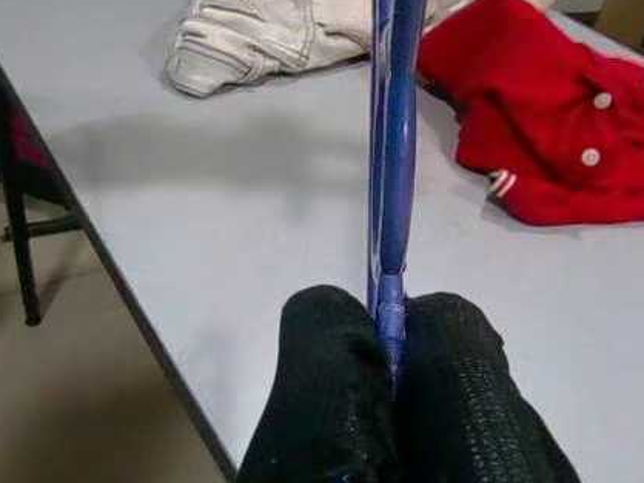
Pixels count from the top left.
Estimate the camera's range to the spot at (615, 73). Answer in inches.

17.8 in

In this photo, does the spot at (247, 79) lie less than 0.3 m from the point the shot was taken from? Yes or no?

No

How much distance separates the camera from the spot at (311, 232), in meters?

0.359 m

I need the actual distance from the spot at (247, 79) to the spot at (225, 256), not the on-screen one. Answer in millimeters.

202 mm

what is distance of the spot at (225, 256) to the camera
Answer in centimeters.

32.8 cm

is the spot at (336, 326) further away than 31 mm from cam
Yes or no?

Yes

